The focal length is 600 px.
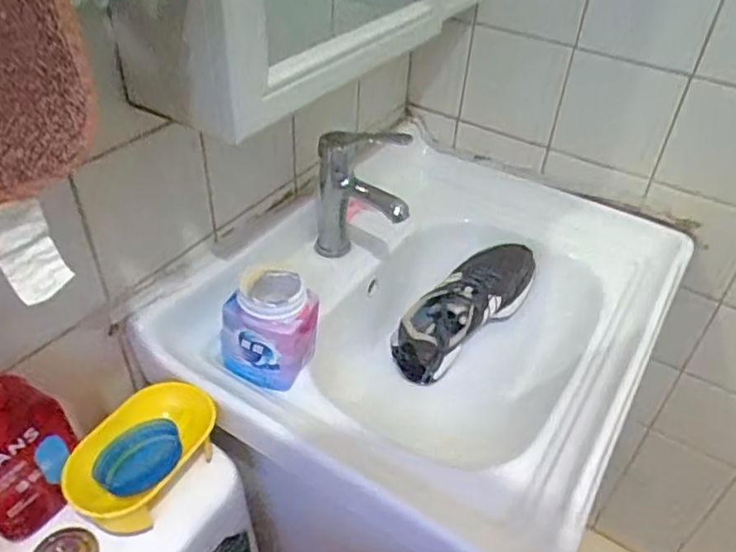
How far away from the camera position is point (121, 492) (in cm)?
54.1

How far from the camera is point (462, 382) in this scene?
888 millimetres

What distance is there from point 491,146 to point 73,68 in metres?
0.89

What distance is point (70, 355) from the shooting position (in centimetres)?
62.7

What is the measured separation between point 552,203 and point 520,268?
15.2 centimetres

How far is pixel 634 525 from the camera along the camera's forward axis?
1.29 meters

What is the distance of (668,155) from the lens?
0.83 meters

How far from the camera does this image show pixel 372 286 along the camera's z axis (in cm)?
88.7

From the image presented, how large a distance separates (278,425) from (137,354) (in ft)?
0.62

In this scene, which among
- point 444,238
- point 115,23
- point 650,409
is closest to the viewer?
point 115,23

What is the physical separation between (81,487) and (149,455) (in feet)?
0.20

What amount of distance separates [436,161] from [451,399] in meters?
0.41

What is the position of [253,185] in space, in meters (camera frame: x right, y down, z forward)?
(-0.171, -0.136, 0.900)

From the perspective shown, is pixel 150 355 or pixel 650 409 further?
pixel 650 409

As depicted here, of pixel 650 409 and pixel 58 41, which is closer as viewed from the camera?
pixel 58 41

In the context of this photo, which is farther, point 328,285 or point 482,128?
point 482,128

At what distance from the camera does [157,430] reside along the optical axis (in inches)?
22.78

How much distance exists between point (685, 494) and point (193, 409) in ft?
3.41

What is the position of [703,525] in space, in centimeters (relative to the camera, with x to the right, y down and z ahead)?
(67.6, 50.4, 122.4)

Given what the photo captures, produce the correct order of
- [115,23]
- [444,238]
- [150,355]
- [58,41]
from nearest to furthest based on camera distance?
[58,41]
[115,23]
[150,355]
[444,238]

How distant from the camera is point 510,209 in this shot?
963 mm

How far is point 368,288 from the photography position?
888 millimetres

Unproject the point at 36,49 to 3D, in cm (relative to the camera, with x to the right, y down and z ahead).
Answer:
(-15.7, -10.7, 28.3)
